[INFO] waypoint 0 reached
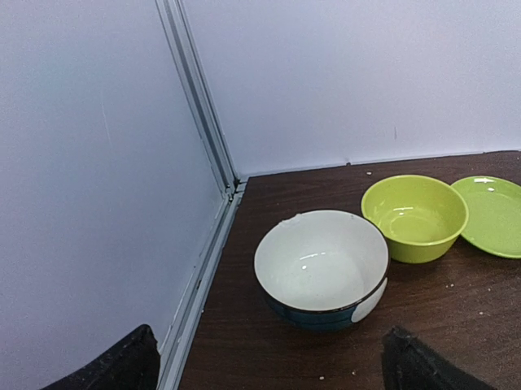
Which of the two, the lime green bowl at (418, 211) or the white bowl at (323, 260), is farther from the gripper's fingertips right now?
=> lime green bowl
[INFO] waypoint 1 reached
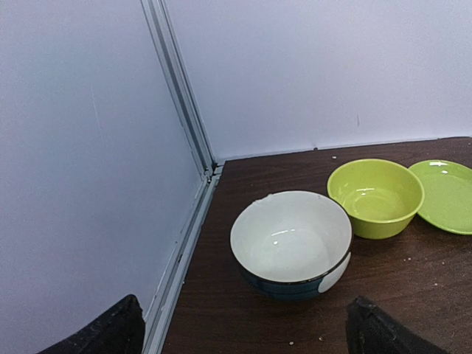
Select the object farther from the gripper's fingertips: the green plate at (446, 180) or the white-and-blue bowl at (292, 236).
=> green plate
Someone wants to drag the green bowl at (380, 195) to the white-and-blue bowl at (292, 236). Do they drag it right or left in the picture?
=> left
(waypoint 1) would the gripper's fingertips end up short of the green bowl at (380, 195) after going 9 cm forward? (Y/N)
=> Y
